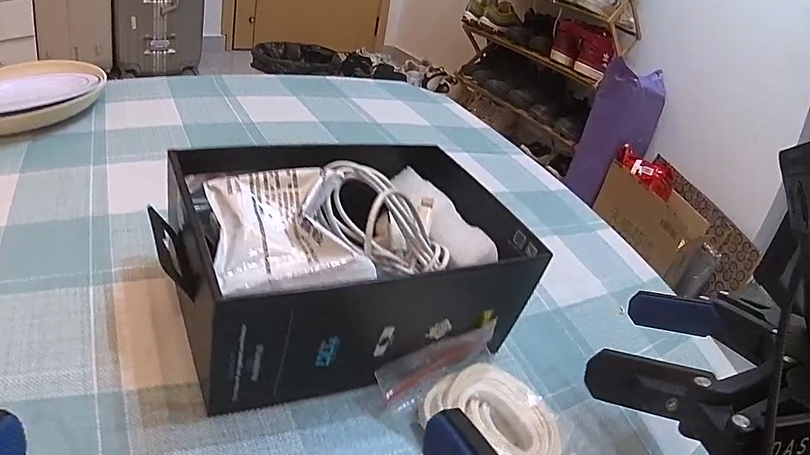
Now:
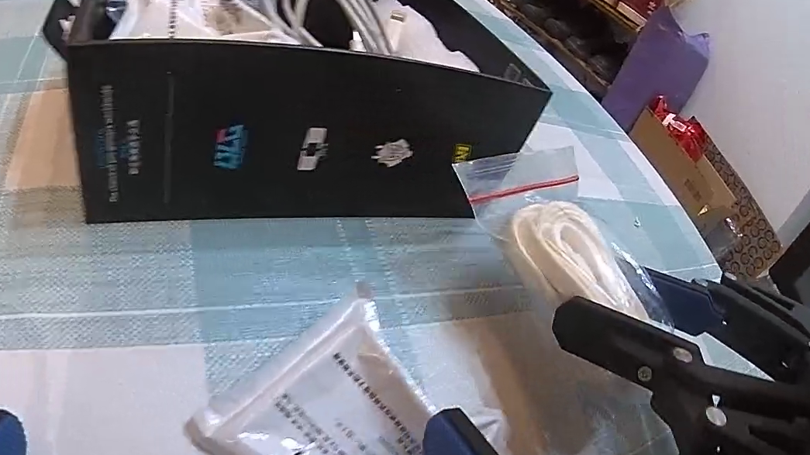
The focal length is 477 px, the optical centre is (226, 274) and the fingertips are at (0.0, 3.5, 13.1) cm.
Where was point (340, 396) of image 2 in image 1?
out of view
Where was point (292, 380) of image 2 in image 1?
out of view
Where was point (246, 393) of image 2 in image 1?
out of view
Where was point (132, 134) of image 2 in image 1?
[257, 354]
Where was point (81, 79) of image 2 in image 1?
[223, 321]
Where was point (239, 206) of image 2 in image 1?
[327, 388]
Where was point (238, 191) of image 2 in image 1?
[327, 378]
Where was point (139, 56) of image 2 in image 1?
[269, 303]
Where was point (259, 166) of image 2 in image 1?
[345, 359]
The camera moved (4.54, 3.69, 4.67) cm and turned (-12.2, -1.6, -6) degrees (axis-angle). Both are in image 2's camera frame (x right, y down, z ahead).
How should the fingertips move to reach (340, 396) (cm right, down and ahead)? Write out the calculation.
Same point in image 1: out of view, so can't triangulate
Depth ≈ 12.9 cm
Right of the camera ≈ 3.2 cm
Down from the camera ≈ 3.5 cm
From the fingertips = (right, down, depth) - fingertips = (3.2, 3.5, 12.9) - (0.0, 3.5, 13.1) = (3.2, 0.0, -0.2) cm
If I closed now, would that point be between the fingertips? maybe
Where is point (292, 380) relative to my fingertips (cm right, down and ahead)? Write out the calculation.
Same point in image 1: out of view, so can't triangulate
Depth ≈ 12.8 cm
Right of the camera = (x - centre x) · depth / focal length = (292 - 226) · 12.8 / 477 = 1.8 cm
Down from the camera = (y - centre y) · depth / focal length = (380 - 274) · 12.8 / 477 = 2.8 cm
From the fingertips = (right, down, depth) - fingertips = (1.8, 2.8, 12.8) - (0.0, 3.5, 13.1) = (1.8, -0.7, -0.3) cm
If I closed now, would that point be between the fingertips? yes
